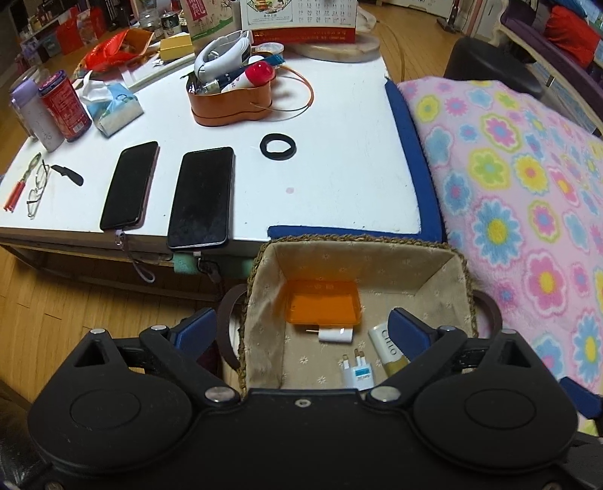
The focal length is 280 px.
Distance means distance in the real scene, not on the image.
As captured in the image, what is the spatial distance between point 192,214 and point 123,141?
0.261 metres

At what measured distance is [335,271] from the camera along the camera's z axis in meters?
0.323

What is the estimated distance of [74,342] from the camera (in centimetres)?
50.8

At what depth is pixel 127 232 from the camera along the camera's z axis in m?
0.325

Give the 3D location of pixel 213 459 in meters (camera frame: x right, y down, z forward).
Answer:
(-0.017, 0.040, 0.040)

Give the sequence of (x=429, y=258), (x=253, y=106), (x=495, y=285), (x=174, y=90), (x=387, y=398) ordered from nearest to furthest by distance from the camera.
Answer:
(x=387, y=398) → (x=495, y=285) → (x=429, y=258) → (x=253, y=106) → (x=174, y=90)

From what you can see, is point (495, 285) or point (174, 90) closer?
point (495, 285)

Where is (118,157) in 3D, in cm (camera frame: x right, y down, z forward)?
(-32.1, -15.4, 39.1)

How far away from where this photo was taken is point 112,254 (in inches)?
14.76

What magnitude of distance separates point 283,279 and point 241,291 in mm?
73

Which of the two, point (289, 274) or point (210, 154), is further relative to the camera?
point (210, 154)

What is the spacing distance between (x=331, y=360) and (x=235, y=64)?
45.9 centimetres

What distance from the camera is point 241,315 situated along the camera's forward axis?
256 mm

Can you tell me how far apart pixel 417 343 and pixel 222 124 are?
1.397 ft

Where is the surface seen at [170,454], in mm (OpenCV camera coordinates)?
(-26, 40, 39)

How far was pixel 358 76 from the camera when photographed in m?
0.494

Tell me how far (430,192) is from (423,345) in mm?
306

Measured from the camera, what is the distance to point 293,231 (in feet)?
1.071

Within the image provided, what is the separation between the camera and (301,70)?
0.498 m

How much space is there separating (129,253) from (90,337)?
0.336m

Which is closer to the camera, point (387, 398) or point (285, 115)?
point (387, 398)

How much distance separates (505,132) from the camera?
311 mm

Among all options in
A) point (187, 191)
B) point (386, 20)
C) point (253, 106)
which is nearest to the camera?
point (187, 191)
